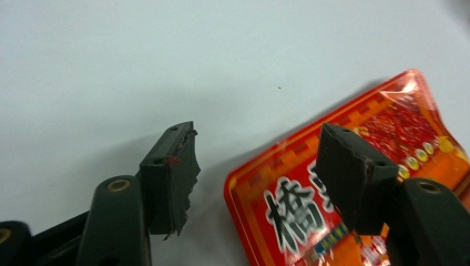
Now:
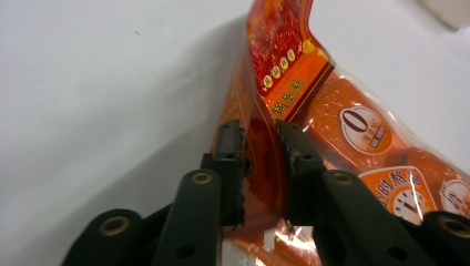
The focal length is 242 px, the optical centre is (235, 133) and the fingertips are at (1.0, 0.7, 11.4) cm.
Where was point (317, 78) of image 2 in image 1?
[459, 184]
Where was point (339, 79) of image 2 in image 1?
out of view
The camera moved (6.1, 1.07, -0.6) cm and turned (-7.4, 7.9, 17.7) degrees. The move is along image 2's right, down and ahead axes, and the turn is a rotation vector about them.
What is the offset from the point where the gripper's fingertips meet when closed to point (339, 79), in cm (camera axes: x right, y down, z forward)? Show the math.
Match in image 1: out of view, so can't triangulate
Depth ≈ 17.6 cm
Right of the camera ≈ 7.7 cm
Down from the camera ≈ -4.0 cm
From the fingertips = (right, down, depth) - fingertips = (7.7, -4.0, 17.6) - (1.0, 0.7, 11.4) = (6.7, -4.7, 6.2) cm
Is that point where the fingertips would close? no
